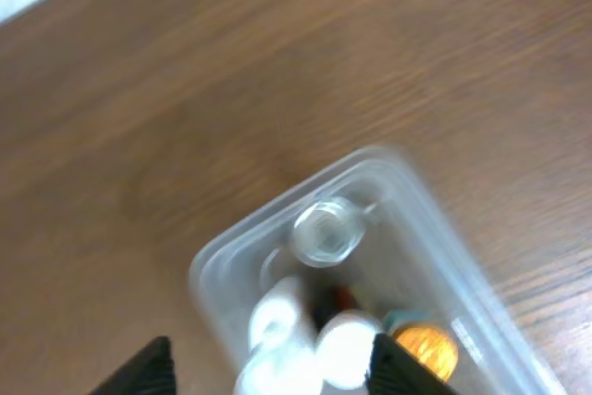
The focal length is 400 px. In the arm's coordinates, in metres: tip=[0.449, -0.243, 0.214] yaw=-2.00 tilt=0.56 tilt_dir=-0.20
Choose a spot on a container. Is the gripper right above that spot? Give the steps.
Container: at (411, 271)
Spot straight below the gripper: (305, 296)
Error right in the picture ≈ 0.072 m
Error up in the picture ≈ 0.010 m
Picture right, in the arm's axes = (cos(yaw), sin(yaw)) = (cos(-2.00), sin(-2.00)) = (-0.416, -0.909)
Picture up, in the arm's axes = (-sin(yaw), cos(yaw)) = (0.909, -0.416)
Move = error right × picture right + error up × picture up = 0.072 × (-0.416, -0.909) + 0.010 × (0.909, -0.416) = (-0.021, -0.070) m
Target = tip + move = (0.449, -0.243) + (-0.021, -0.070) = (0.428, -0.313) m
Length of the move = √((-0.021)² + (-0.070)²) = 0.073 m
Lined up (within 0.02 m)? 0.073 ≥ 0.02, so no
